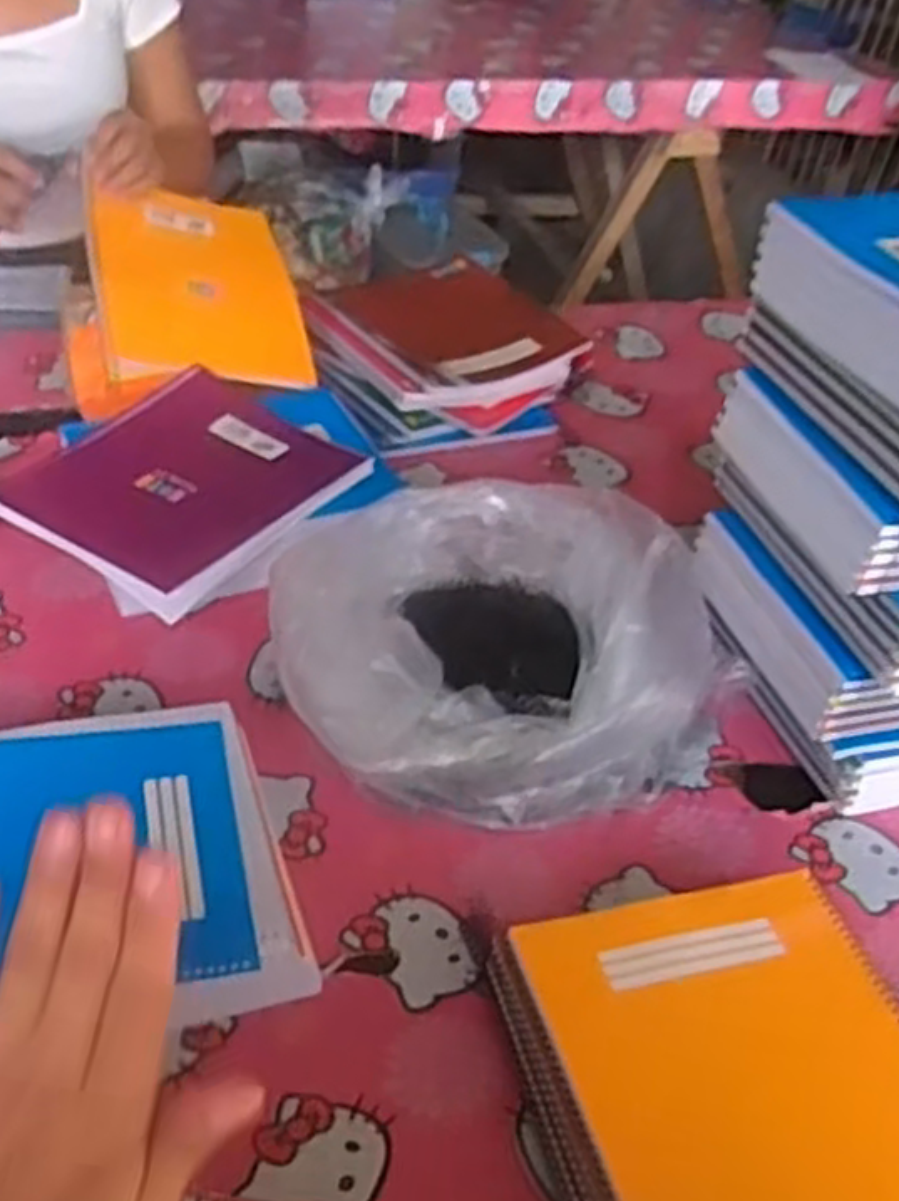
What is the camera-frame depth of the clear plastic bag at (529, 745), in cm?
82.8
